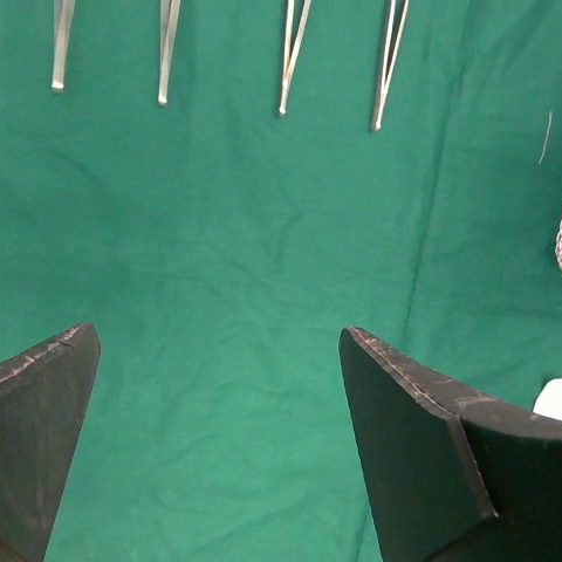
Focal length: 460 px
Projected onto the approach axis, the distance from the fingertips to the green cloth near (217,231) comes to 14.9 cm.
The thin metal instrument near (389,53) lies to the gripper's right.
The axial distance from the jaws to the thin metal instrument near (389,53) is 24.1 cm.
